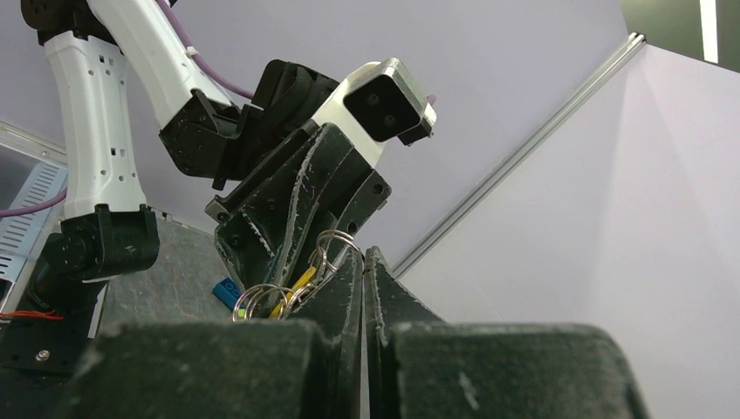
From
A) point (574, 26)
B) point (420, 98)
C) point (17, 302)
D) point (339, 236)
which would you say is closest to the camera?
point (339, 236)

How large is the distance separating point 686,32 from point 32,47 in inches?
119.29

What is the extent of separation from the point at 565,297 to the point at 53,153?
989 mm

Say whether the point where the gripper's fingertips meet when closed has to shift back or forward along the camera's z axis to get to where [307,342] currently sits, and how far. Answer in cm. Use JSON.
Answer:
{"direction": "back", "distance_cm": 11.5}

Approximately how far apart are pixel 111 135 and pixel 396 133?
332mm

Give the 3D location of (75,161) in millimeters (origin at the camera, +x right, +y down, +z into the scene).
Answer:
(-306, -52, 391)

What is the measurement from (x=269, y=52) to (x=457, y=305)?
718 mm

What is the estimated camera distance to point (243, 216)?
0.720 feet

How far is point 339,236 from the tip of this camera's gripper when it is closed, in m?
0.064

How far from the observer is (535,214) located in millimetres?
918

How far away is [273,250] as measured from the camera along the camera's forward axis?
0.205m

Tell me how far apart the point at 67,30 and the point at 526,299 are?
899 millimetres

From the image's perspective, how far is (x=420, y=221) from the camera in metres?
1.033

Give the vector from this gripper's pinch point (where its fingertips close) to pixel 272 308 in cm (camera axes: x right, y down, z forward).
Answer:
(-4.2, 2.8, 2.4)

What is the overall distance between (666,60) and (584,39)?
19.0 cm

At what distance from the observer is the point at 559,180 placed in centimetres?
91.1

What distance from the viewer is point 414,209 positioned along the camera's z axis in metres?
1.002

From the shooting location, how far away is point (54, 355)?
15.40 inches

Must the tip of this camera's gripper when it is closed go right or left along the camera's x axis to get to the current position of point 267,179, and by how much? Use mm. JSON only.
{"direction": "left", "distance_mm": 59}

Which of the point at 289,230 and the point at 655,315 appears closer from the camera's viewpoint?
the point at 289,230

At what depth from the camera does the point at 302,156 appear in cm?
22.4

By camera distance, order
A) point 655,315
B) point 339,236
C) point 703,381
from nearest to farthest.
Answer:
point 339,236, point 703,381, point 655,315

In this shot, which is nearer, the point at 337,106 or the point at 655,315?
the point at 337,106

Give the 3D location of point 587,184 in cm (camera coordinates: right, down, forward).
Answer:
(50.5, -6.0, 86.4)

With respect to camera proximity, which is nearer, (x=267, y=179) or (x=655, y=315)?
(x=267, y=179)

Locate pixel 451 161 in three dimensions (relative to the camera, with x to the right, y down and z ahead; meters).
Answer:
(0.209, -0.124, 0.944)

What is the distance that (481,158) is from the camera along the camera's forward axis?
973 mm
